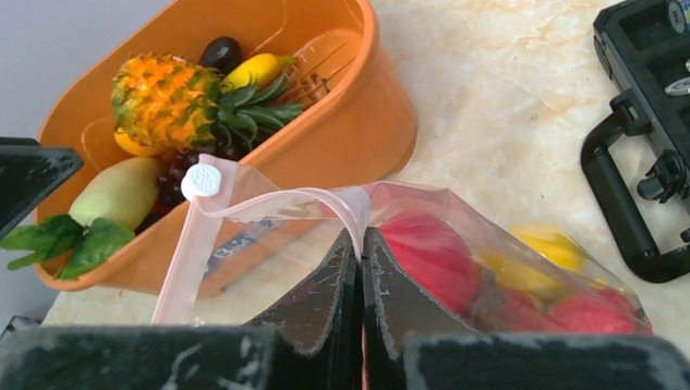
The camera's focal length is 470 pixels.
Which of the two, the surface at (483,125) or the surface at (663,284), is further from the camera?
the surface at (483,125)
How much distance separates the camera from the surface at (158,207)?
546 millimetres
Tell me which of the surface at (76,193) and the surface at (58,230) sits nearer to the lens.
the surface at (58,230)
